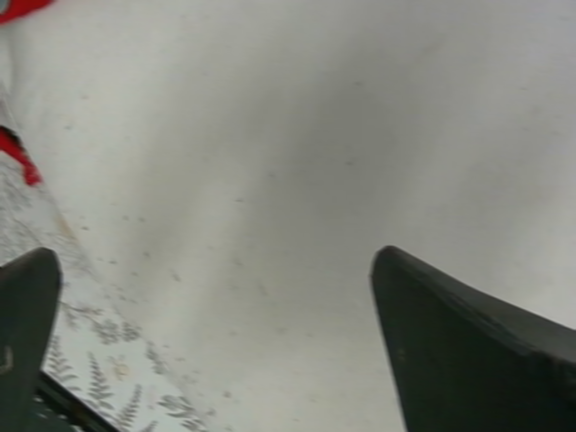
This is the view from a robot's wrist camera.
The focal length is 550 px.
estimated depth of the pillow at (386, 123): 7.6 inches
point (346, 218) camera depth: 7.8 inches
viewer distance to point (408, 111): 7.5 inches
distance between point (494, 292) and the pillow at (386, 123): 2.5 inches
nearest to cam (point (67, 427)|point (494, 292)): point (494, 292)
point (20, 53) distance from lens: 9.2 inches
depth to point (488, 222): 7.3 inches
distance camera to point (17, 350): 4.4 inches
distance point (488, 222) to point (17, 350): 5.7 inches
